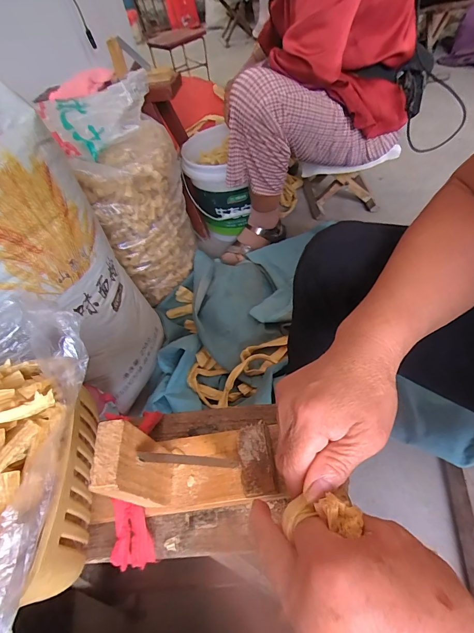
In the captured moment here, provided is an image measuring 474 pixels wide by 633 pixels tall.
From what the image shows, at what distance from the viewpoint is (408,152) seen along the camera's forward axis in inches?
45.59

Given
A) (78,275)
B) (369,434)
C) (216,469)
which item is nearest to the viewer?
(369,434)

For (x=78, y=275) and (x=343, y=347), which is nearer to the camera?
(x=343, y=347)

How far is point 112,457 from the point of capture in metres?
0.214

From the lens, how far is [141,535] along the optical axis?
0.283 metres

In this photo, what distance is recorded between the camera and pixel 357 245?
13.74 inches

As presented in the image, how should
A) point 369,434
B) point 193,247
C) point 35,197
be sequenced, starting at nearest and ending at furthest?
point 369,434
point 35,197
point 193,247

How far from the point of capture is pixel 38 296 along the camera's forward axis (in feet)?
1.557

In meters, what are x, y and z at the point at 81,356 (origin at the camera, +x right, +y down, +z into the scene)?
(-0.130, 0.033, 0.279)

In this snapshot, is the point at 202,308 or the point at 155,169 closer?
the point at 155,169

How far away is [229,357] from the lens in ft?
2.404

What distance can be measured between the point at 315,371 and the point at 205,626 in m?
0.585

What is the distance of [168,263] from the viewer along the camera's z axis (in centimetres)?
85.1

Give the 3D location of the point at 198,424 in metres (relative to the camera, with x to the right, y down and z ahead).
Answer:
(-0.039, 0.112, 0.347)

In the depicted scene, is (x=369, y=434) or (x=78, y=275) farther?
(x=78, y=275)

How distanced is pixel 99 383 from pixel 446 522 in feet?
2.082

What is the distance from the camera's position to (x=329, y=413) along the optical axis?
0.211 meters

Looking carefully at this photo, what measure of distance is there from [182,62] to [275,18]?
1566 millimetres

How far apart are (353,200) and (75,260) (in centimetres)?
92.3

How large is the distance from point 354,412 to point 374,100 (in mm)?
819

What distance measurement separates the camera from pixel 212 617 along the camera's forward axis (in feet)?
1.885

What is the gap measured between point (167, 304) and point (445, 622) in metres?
0.804

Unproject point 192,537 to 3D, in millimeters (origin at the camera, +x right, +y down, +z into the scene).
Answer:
(-38, 189, 286)
